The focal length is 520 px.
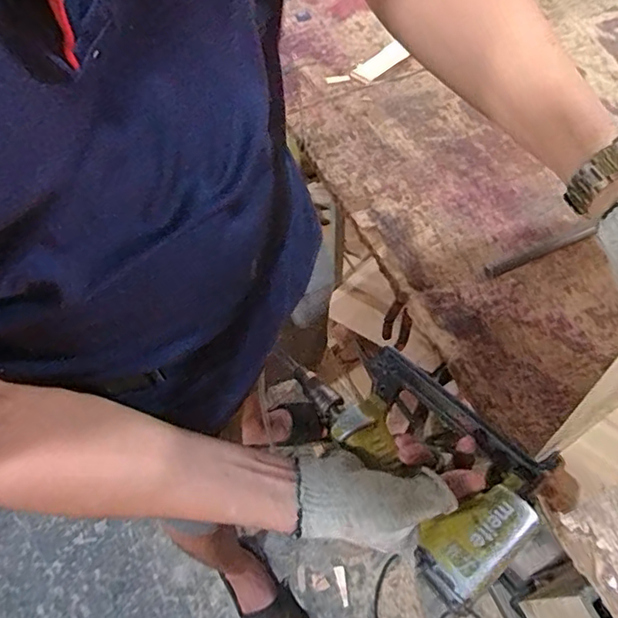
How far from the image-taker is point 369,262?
1.252 meters

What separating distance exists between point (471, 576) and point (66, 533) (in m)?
1.088

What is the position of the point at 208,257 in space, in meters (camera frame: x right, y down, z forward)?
(-0.068, -0.036, 0.354)

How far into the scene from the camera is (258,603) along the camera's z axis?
105.7cm

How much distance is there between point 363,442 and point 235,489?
0.114 m

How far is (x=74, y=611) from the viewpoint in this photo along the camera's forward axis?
1.125m

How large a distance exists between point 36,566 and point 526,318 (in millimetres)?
1138

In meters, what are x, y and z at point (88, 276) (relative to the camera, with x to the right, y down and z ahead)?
(-0.133, -0.020, 0.316)

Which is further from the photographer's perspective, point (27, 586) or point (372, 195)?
point (27, 586)

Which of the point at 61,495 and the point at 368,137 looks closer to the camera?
the point at 61,495

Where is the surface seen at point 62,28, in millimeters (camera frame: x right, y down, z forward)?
(-86, -98, 180)

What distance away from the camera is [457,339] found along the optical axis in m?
0.579

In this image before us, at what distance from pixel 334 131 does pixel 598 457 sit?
551mm

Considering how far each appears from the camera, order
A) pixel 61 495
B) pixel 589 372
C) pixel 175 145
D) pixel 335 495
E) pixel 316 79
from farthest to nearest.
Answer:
pixel 316 79
pixel 589 372
pixel 335 495
pixel 61 495
pixel 175 145

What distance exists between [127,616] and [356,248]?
0.947m

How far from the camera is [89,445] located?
37.4 centimetres

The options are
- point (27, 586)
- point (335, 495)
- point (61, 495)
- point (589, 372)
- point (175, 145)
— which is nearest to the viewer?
point (175, 145)

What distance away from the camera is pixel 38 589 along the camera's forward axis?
1.135 m

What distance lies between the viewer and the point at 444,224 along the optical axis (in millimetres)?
665

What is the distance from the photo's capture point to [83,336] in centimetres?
35.4

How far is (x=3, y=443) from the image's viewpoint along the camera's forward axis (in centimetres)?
34.9

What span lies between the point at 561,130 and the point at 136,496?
0.365 metres

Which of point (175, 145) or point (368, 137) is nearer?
point (175, 145)
